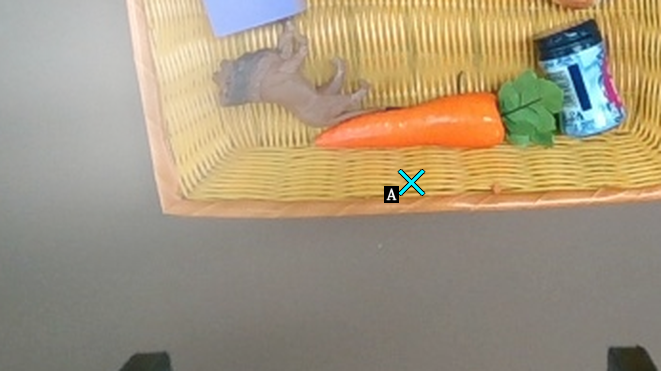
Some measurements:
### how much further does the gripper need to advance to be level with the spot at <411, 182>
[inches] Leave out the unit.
14.4

